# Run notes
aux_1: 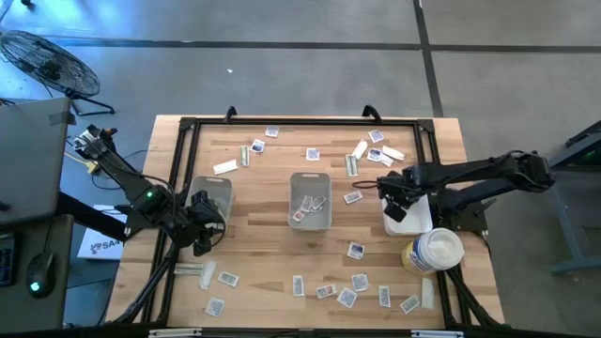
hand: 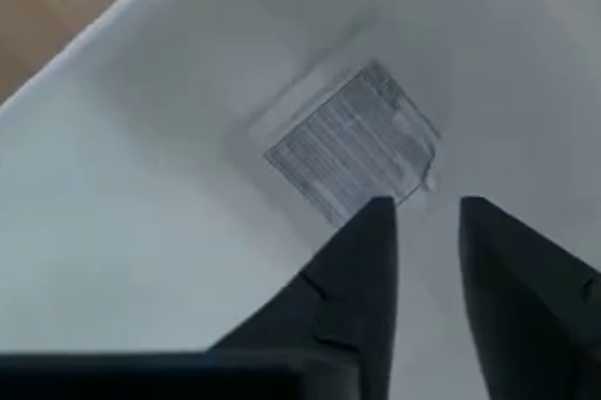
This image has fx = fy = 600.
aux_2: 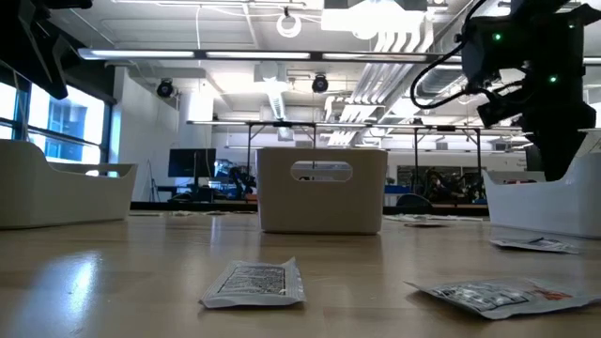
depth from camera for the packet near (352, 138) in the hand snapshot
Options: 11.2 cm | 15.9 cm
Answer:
15.9 cm
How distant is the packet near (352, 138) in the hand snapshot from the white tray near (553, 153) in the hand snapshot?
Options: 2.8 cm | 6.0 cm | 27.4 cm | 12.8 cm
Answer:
6.0 cm
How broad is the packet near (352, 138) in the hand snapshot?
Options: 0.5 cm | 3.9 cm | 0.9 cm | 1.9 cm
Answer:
3.9 cm
